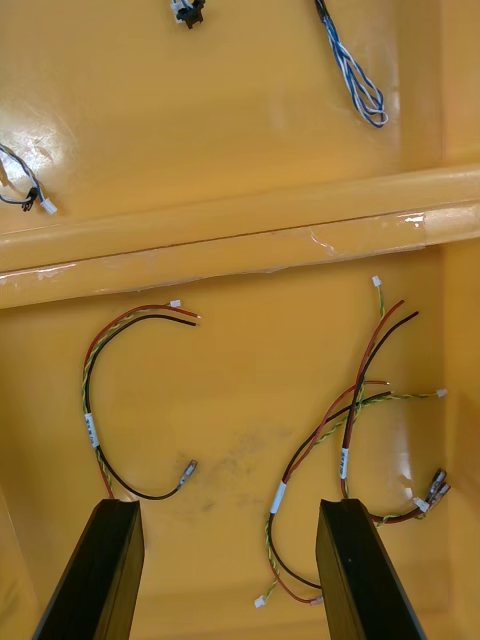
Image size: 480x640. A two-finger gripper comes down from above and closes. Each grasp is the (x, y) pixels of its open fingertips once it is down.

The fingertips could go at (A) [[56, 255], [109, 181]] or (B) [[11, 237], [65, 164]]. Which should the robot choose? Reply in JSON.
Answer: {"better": "B", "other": "misses"}

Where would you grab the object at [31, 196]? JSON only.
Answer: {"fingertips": [[4, 160], [78, 245]]}

